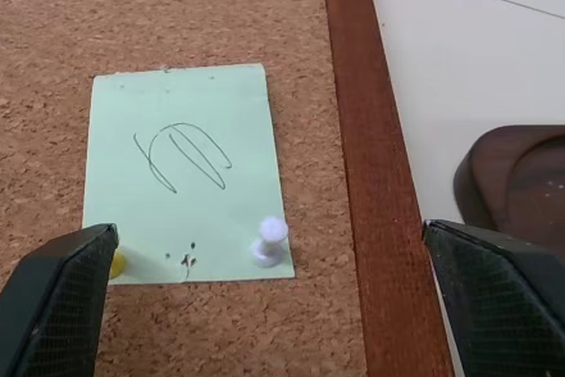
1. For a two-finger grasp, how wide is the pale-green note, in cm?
5.0
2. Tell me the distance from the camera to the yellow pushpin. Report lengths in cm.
11.5
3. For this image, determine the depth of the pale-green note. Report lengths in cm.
13.4
